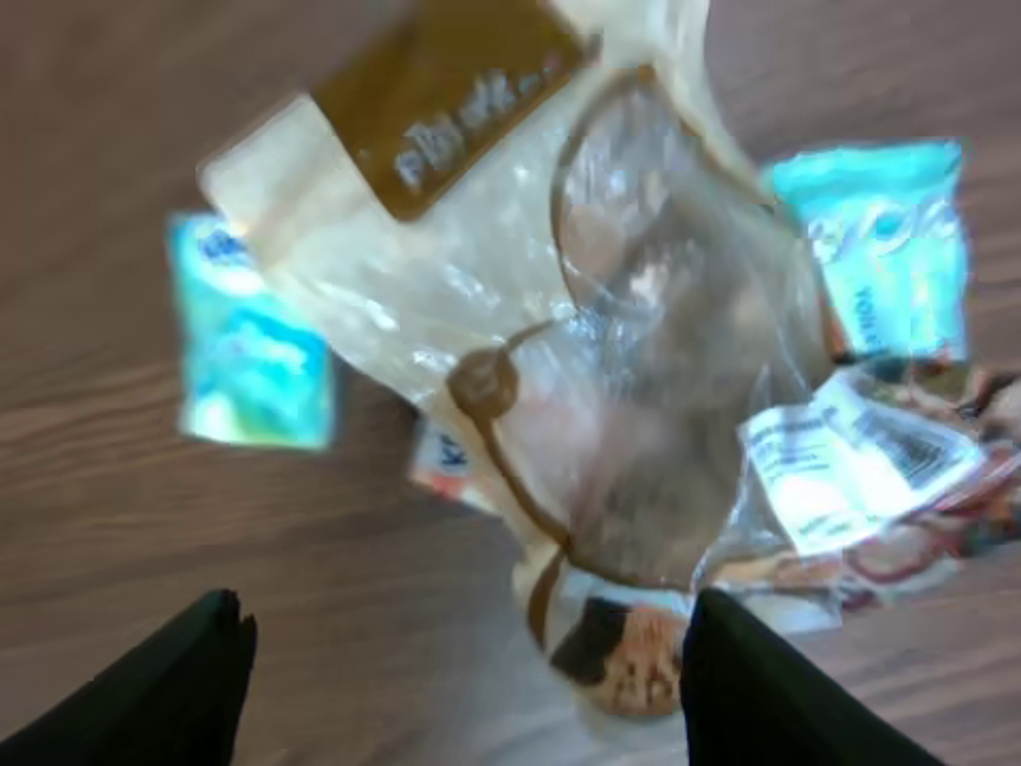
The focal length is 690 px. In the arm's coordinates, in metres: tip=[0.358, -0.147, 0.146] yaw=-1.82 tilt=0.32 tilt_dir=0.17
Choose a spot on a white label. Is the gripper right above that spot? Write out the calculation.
White label: pixel (849, 460)
Where the gripper would land: (485, 432)
Gap right in the image ≈ 0.091 m
Gap up in the image ≈ 0.005 m, after correcting for the viewing angle (in raw pixels, the point is below the landing spot)
Image right, in the arm's axes = (cos(yaw), sin(yaw)) = (cos(-1.82), sin(-1.82)) = (-0.247, -0.969)
Image up, in the arm's axes = (-sin(yaw), cos(yaw)) = (0.969, -0.247)
Move = gap right × image right + gap up × image up = 0.091 × (-0.247, -0.969) + 0.005 × (0.969, -0.247) = (-0.018, -0.089) m
New position = tip + move = (0.358, -0.147) + (-0.018, -0.089) = (0.340, -0.236) m
Length of the move = √((-0.018)² + (-0.089)²) = 0.091 m
Lined up (within 0.02 m)? 0.091 ≥ 0.02, so no
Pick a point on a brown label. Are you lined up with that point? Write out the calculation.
Brown label: pixel (445, 107)
Where the gripper would land: (485, 432)
Gap right in the image ≈ -0.013 m
Gap up in the image ≈ 0.095 m
Image right, in the arm's axes = (cos(yaw), sin(yaw)) = (cos(-1.82), sin(-1.82)) = (-0.247, -0.969)
Image up, in the arm's axes = (-sin(yaw), cos(yaw)) = (0.969, -0.247)
Move = gap right × image right + gap up × image up = -0.013 × (-0.247, -0.969) + 0.095 × (0.969, -0.247) = (0.095, -0.011) m
New position = tip + move = (0.358, -0.147) + (0.095, -0.011) = (0.453, -0.158) m
Length of the move = √(0.095² + (-0.011)²) = 0.096 m
Lined up (within 0.02 m)? 0.096 ≥ 0.02, so no
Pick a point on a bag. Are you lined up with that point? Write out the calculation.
Bag: pixel (607, 364)
Where the gripper would land: (485, 432)
Gap right in the image ≈ 0.036 m
Gap up in the image ≈ 0.022 m
Image right, in the arm's axes = (cos(yaw), sin(yaw)) = (cos(-1.82), sin(-1.82)) = (-0.247, -0.969)
Image up, in the arm's axes = (-sin(yaw), cos(yaw)) = (0.969, -0.247)
Move = gap right × image right + gap up × image up = 0.036 × (-0.247, -0.969) + 0.022 × (0.969, -0.247) = (0.012, -0.040) m
New position = tip + move = (0.358, -0.147) + (0.012, -0.040) = (0.370, -0.187) m
Length of the move = √(0.012² + (-0.040)²) = 0.042 m
Lined up (within 0.02 m)? 0.042 ≥ 0.02, so no
